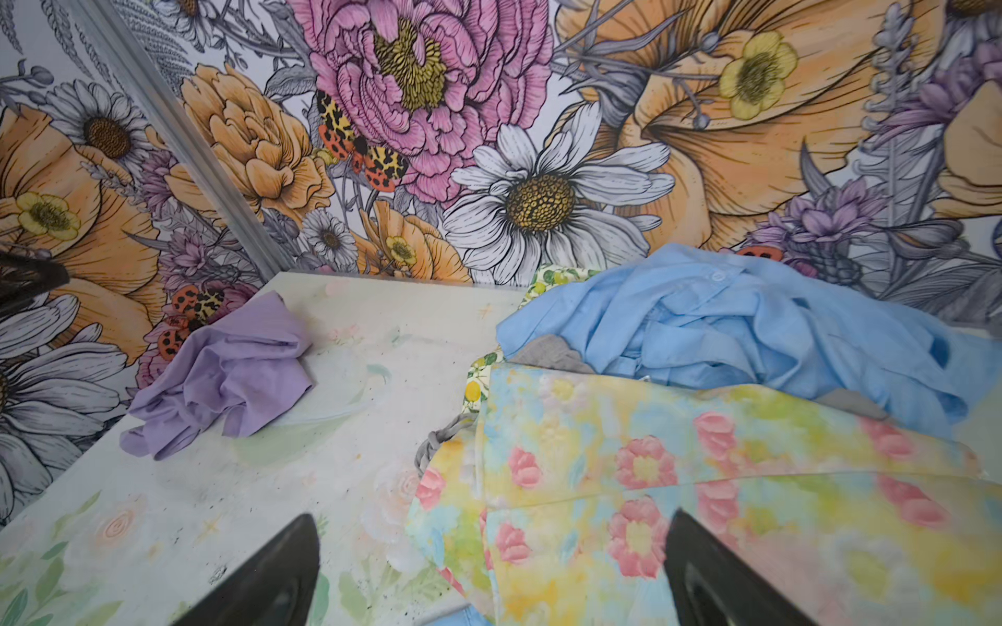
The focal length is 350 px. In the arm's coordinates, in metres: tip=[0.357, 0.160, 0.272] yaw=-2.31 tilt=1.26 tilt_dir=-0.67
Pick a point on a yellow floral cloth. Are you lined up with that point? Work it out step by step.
Yellow floral cloth: at (677, 466)
Spot straight below the gripper: below the picture
Error right in the picture ~ 0.112 m
Error up in the picture ~ 0.088 m
Picture right, in the arm's axes = (cos(yaw), sin(yaw)) = (cos(-2.31), sin(-2.31)) = (-0.674, -0.739)
Picture up, in the arm's axes = (-sin(yaw), cos(yaw)) = (0.739, -0.674)
Move = error right * picture right + error up * picture up = 0.112 * (-0.674, -0.739) + 0.088 * (0.739, -0.674) = (-0.010, -0.142) m
New position = tip + move = (0.357, 0.160) + (-0.010, -0.142) = (0.347, 0.018) m
Length of the move = sqrt((-0.010)**2 + (-0.142)**2) = 0.142 m
Lined up (within 0.02 m)? 0.142 >= 0.02, so no
